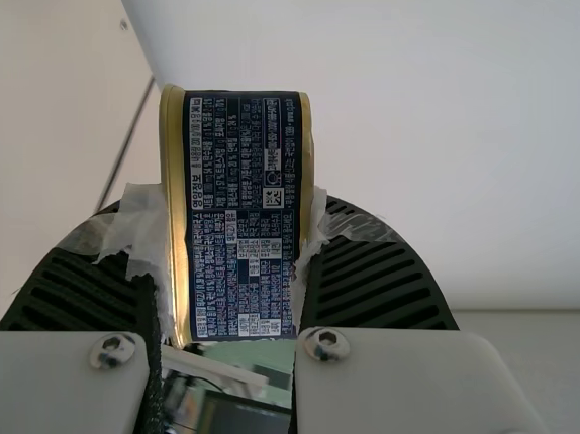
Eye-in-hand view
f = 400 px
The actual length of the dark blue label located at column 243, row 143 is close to 7.6 cm.
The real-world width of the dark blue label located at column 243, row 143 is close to 3.2 cm.
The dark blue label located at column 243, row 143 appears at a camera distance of 11.4 cm.
